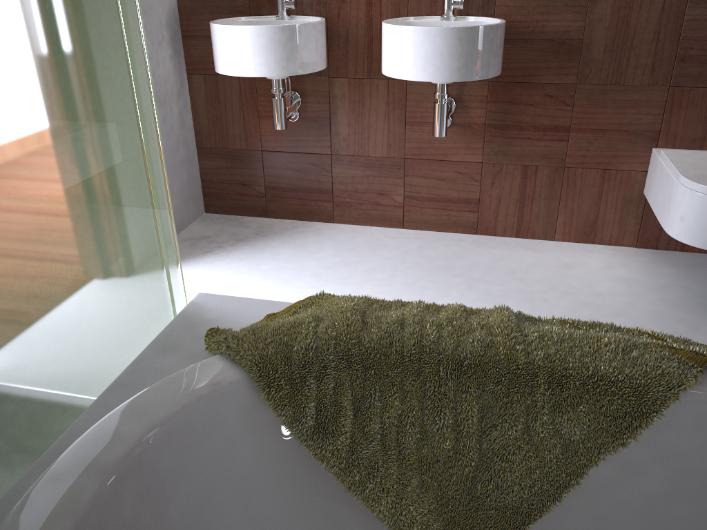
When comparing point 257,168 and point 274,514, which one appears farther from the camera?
point 257,168

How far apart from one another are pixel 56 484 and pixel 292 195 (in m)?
2.07

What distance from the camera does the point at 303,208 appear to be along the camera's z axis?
2.75 m

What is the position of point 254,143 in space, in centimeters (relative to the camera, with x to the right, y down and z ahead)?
(-43, -53, 267)

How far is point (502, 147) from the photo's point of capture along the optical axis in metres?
2.42

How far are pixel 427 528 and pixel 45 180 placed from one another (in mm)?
785

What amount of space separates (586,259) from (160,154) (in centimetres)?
180

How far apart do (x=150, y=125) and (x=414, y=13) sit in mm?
1525

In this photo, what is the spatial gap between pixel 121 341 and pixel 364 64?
1.71 meters

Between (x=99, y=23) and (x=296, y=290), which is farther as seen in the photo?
(x=296, y=290)

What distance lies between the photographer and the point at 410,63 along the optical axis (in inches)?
77.9

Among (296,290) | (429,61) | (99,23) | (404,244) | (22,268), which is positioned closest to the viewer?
(22,268)

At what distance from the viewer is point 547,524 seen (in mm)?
1033

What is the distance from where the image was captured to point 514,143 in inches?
94.5

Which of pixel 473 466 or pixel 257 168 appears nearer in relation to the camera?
pixel 473 466

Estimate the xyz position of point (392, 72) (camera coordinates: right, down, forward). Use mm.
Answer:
(130, -642, 2046)

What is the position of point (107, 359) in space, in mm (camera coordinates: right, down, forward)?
(-400, 153, 994)

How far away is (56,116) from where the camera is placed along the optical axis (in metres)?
0.83

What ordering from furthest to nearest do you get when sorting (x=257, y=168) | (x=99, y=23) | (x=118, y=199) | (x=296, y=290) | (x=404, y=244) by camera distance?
(x=257, y=168)
(x=404, y=244)
(x=296, y=290)
(x=118, y=199)
(x=99, y=23)

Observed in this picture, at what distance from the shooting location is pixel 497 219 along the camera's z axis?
2555 millimetres

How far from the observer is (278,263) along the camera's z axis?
2.39m

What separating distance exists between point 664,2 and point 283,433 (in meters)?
1.97

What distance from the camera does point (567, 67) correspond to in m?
2.24
